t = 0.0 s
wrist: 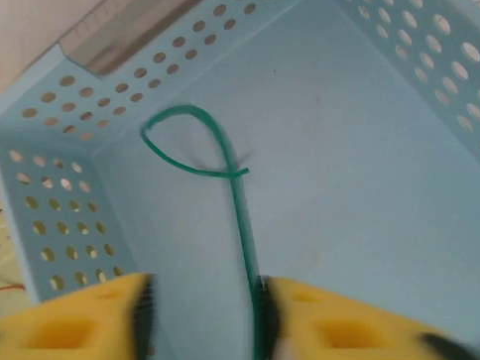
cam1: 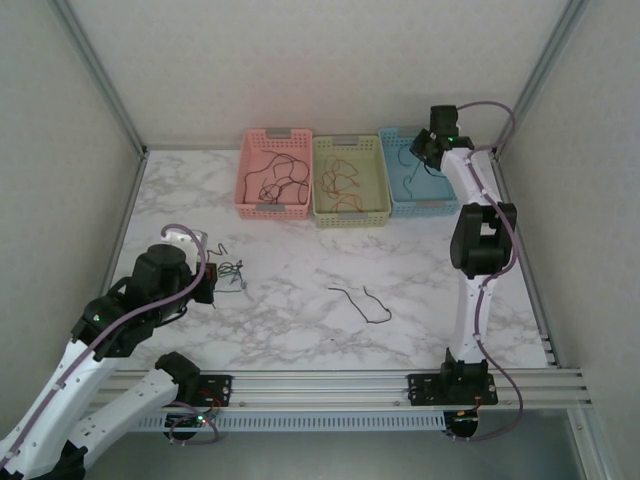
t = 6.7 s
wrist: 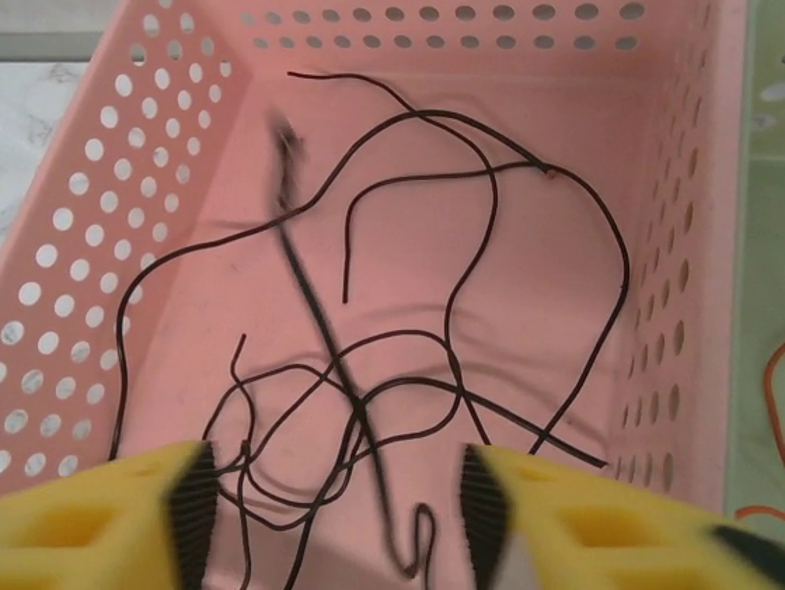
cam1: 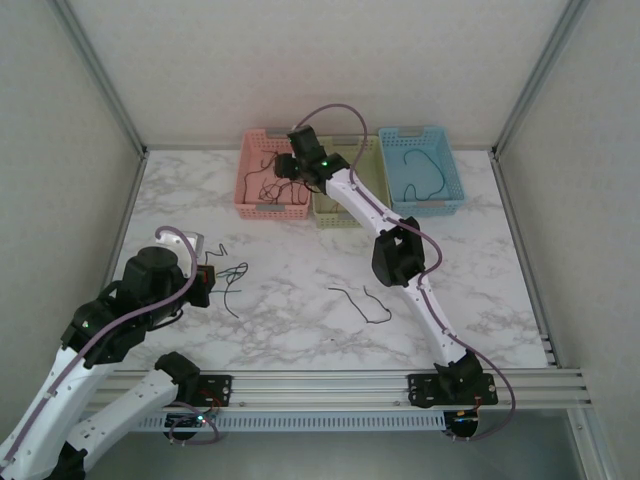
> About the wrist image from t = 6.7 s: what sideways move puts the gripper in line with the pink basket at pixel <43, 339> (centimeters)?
Left by 11.5 cm.
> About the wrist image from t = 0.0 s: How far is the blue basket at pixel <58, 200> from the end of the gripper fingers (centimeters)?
15.1 cm.
